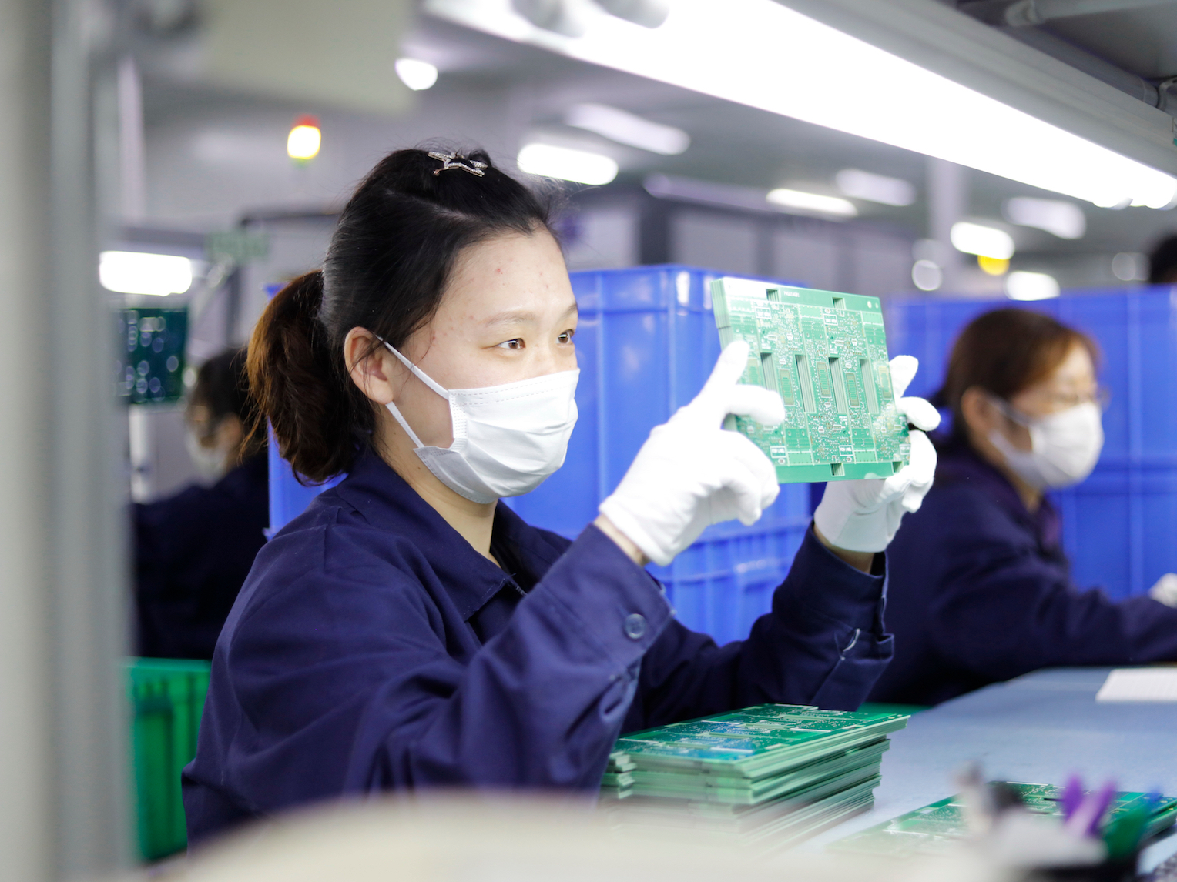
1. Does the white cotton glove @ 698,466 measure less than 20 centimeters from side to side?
Yes
